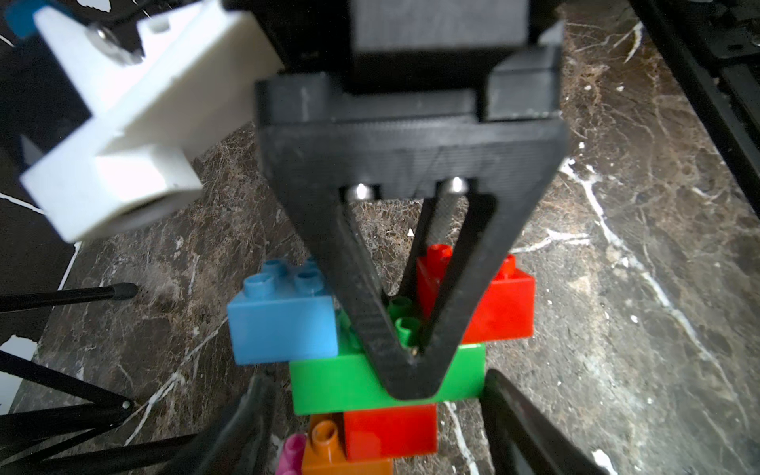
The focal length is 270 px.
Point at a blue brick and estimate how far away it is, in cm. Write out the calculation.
Position in the image: (284, 329)
Endpoints: (227, 315), (333, 306)
Apparent size = √((333 − 227)² + (315 − 306)²) = 106 px
True size ≈ 3.1 cm
Distance from the camera = focal length × true size ÷ apparent size = 270 × 3.1 ÷ 106 = 7.9 cm
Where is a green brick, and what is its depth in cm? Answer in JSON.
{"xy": [337, 386], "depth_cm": 8.5}
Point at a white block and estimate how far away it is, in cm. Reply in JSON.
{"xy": [123, 136], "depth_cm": 6.9}
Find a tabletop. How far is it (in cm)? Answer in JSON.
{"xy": [637, 246], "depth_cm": 20.8}
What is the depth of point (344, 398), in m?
0.086
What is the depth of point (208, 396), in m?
0.245
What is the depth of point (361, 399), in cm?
8.6
